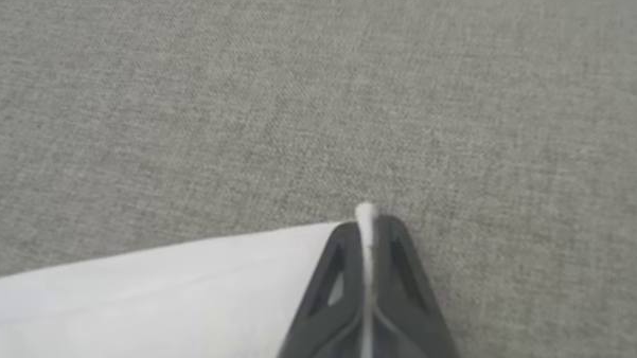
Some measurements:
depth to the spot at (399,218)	10.4 cm
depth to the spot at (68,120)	13.7 cm
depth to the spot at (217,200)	11.5 cm
